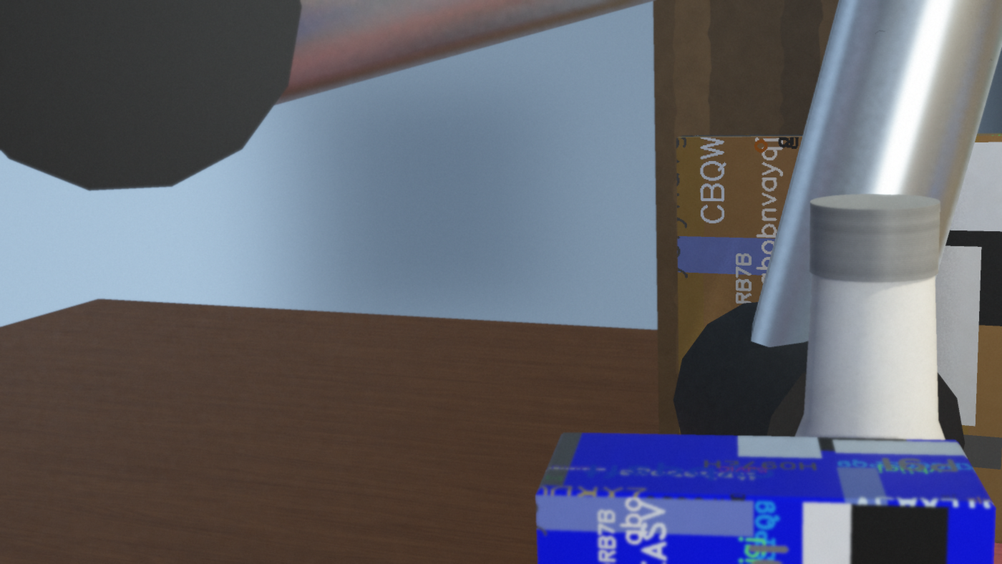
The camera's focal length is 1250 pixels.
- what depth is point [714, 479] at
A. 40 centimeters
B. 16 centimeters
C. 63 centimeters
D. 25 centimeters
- D
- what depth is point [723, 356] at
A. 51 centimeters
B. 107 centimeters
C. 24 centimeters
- A
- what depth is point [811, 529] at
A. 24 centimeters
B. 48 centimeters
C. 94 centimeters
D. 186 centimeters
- A
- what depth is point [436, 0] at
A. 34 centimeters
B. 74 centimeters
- A
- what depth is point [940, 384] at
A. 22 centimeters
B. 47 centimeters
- B
